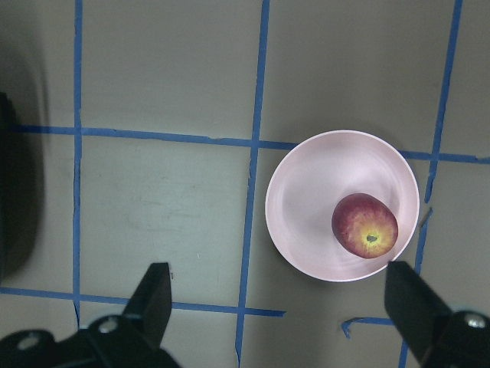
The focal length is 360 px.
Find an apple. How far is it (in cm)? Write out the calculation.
Position in the image: (364, 225)
Edges: (339, 201), (388, 250)
Span in pixels = sqrt((388 - 339)^2 + (250 - 201)^2) = 69 px
Real span ≈ 7.3 cm
Depth = focal length * real span / span in pixels = 360 * 7.3 / 69 = 38.1 cm
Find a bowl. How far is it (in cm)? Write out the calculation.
Position in the image: (338, 164)
Edges: (265, 206), (419, 206)
Span in pixels = 419 - 265 = 154 px
Real span ≈ 17.9 cm
Depth = focal length * real span / span in pixels = 360 * 17.9 / 154 = 41.8 cm
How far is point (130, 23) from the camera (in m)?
0.407
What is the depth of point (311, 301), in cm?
47.7
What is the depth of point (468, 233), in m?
0.452
